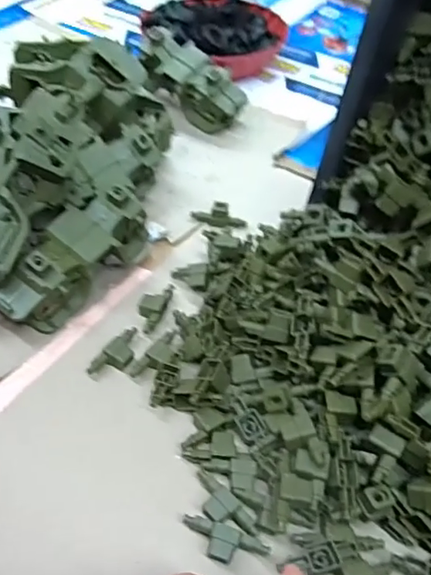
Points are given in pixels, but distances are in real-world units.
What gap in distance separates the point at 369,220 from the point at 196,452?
27.1 cm

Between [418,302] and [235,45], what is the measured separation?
624mm

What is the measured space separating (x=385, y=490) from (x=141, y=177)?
45.3 centimetres

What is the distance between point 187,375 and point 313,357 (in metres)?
0.118

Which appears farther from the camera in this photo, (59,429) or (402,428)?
(59,429)

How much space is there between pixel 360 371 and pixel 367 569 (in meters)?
0.150

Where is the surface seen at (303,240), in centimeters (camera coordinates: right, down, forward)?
(8.0, -3.8, 51.9)

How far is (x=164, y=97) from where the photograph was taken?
0.884m

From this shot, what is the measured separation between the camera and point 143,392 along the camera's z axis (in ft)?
1.558

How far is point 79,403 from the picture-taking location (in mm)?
467

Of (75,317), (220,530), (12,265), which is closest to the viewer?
(220,530)

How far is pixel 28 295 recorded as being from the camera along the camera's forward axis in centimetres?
48.5

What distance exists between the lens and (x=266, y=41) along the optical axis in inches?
38.20

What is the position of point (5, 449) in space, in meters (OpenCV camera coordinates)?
(-0.187, 0.145, 0.422)

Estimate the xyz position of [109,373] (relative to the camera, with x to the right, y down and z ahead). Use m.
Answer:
(-0.104, 0.086, 0.485)

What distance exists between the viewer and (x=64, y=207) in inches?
21.48

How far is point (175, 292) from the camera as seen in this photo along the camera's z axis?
22.30 inches

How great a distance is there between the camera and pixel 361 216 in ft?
1.697

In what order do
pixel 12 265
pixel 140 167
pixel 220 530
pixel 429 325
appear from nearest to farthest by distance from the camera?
pixel 220 530
pixel 429 325
pixel 12 265
pixel 140 167

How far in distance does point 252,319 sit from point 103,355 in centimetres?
14.5

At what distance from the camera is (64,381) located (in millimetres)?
480

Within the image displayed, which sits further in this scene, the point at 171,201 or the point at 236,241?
the point at 171,201

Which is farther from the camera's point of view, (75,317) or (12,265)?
(75,317)
